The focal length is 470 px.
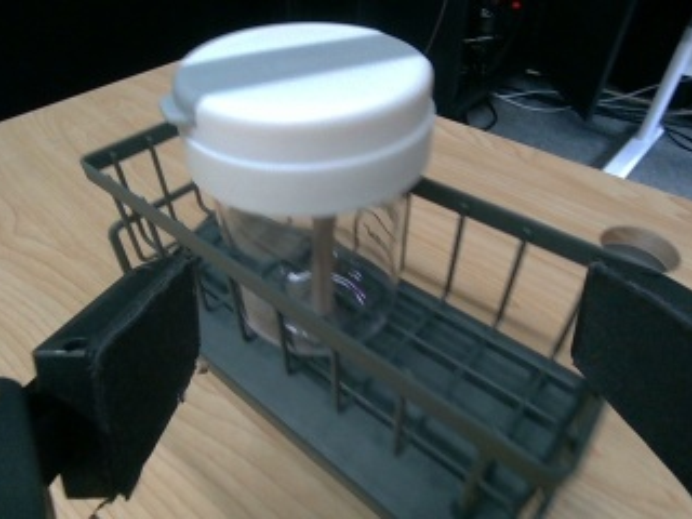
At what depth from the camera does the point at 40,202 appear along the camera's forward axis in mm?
367

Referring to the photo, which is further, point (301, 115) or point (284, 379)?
point (284, 379)

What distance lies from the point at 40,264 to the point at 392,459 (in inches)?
10.52

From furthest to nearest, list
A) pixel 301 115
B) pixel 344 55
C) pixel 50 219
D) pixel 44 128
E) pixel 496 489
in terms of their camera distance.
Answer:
pixel 44 128 > pixel 50 219 > pixel 496 489 > pixel 344 55 > pixel 301 115

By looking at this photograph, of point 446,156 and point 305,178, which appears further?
point 446,156

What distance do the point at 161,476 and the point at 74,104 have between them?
447 mm

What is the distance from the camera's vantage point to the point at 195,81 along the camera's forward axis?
5.27 inches

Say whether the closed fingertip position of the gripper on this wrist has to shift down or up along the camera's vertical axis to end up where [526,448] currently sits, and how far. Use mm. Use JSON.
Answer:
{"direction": "down", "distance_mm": 70}

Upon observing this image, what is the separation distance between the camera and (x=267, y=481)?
21.0 centimetres

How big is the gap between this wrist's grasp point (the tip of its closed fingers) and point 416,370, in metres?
0.114

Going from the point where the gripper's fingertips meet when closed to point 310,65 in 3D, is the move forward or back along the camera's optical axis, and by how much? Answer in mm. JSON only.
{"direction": "forward", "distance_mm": 26}

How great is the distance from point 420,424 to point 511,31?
2037 millimetres

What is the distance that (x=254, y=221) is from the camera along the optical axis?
0.144 m

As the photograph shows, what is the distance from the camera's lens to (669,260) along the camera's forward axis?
31.6 centimetres

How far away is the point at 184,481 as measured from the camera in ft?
0.687

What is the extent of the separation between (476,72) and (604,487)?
6.121ft

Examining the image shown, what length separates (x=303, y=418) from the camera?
0.216m

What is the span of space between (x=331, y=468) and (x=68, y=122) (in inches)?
17.62

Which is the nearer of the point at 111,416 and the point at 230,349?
the point at 111,416

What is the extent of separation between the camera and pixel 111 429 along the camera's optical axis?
0.211 ft

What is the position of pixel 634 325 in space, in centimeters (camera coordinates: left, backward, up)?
(-4.8, -7.8, -1.1)

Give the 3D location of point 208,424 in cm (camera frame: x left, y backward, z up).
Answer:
(6.7, -22.9, -8.1)

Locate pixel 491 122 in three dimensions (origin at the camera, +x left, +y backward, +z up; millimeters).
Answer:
(-577, -1866, 544)

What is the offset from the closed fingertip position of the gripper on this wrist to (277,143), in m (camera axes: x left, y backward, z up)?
(0.025, -0.009, 0.036)

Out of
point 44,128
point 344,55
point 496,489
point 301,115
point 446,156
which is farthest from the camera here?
point 44,128

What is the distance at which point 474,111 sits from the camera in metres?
1.935

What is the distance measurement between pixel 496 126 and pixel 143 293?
6.364 feet
